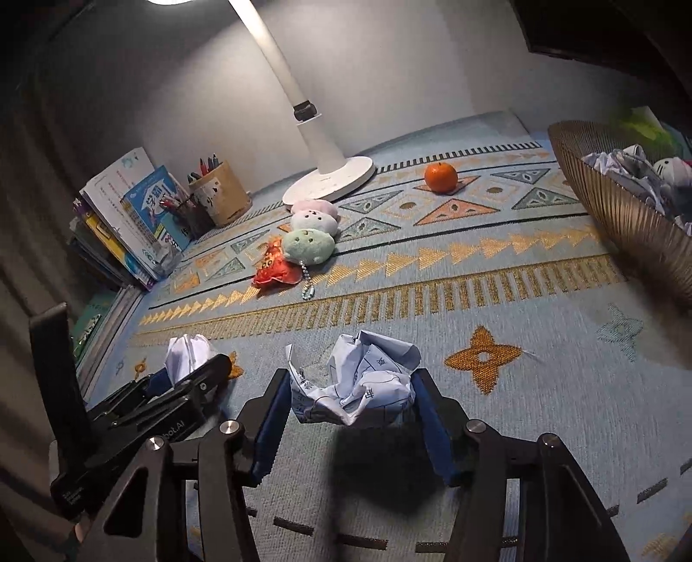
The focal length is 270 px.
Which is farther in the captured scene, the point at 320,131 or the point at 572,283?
the point at 320,131

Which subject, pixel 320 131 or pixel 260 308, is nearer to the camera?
pixel 260 308

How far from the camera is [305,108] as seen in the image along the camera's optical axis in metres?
0.333

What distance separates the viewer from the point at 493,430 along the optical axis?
0.223ft

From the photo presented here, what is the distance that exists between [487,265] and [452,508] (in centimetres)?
16.4

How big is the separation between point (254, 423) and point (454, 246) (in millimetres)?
196

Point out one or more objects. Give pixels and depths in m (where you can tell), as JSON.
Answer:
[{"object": "ribbed brown basket", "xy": [614, 207]}, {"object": "orange mandarin", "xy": [440, 177], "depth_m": 0.252}]

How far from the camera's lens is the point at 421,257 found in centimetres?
21.3

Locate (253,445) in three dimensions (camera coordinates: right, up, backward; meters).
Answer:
(-0.028, -0.042, -0.068)

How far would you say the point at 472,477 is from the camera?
5.4 centimetres

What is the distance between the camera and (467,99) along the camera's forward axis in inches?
12.71

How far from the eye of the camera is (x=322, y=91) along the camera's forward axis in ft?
1.172

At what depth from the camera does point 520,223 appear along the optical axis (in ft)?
0.636

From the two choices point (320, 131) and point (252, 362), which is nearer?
point (252, 362)

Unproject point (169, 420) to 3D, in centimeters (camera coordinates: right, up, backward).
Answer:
(-9.8, -6.3, -11.2)

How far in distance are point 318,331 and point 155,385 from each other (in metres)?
0.153

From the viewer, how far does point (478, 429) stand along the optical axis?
6.9cm

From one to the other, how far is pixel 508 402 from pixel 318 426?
110 millimetres
